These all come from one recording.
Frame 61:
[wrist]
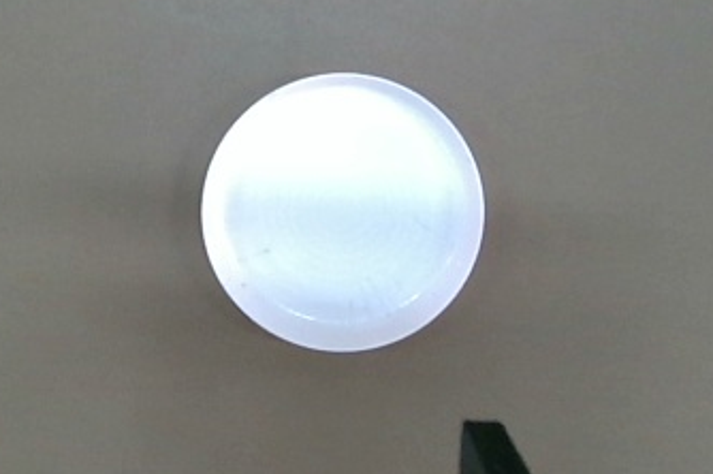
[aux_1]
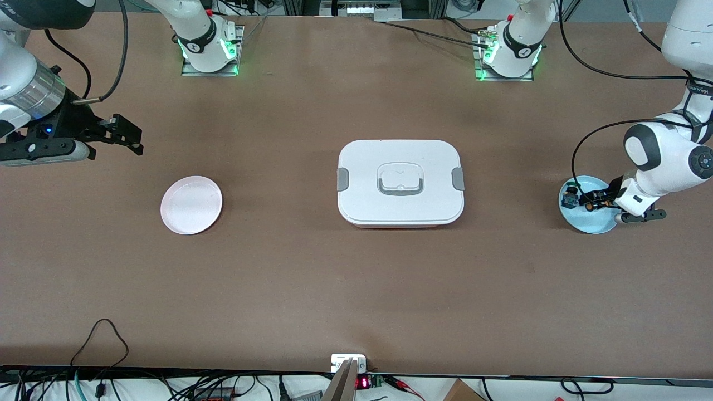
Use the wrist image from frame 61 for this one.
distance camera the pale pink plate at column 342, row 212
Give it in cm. 55.2
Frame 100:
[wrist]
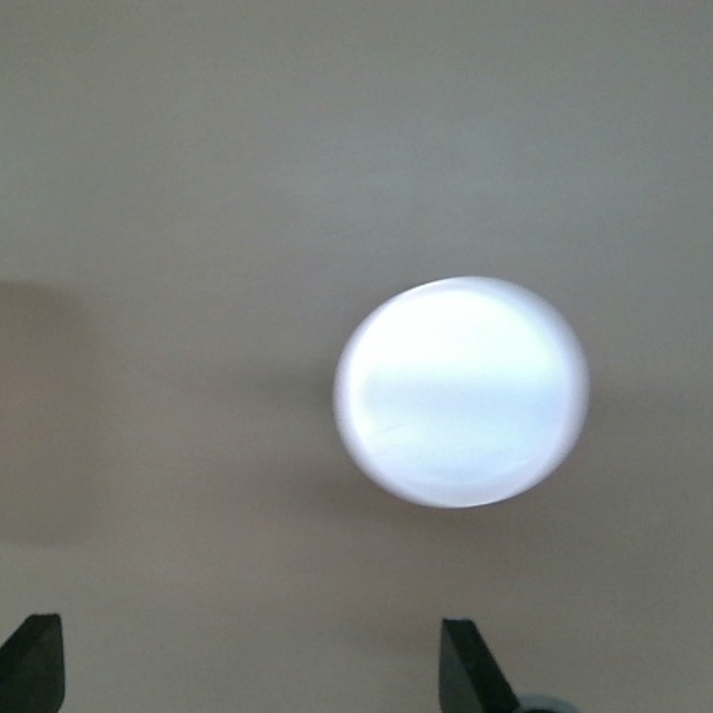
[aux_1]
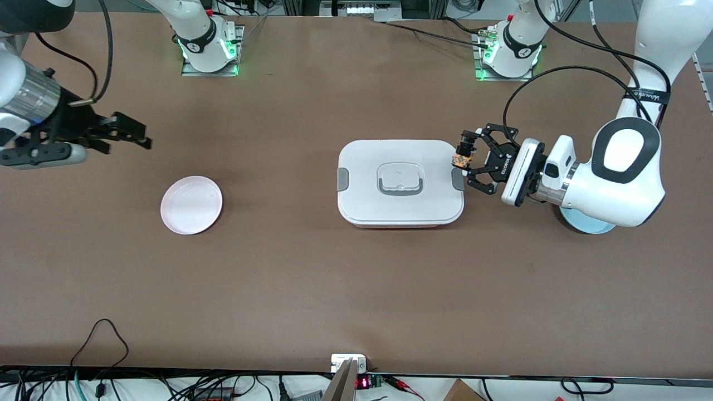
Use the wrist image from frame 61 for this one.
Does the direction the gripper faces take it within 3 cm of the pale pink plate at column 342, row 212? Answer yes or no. No.
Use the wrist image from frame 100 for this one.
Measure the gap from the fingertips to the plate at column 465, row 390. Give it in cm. 38.8
